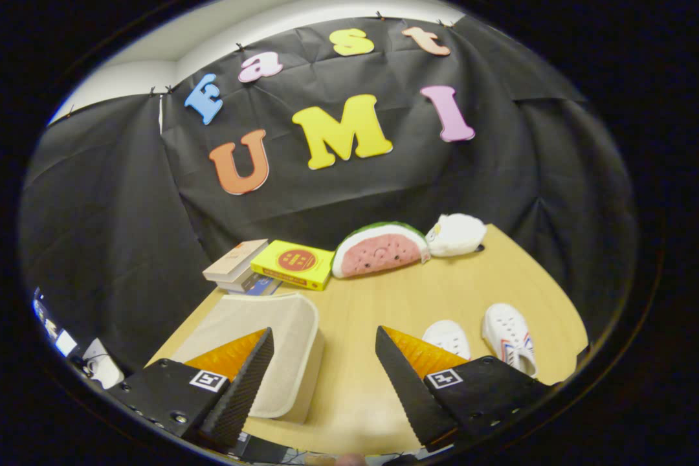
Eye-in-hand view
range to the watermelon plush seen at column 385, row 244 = 59.9 cm.
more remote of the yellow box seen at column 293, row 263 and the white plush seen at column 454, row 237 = The yellow box.
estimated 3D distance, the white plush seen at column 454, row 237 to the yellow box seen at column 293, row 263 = 51.6 cm.
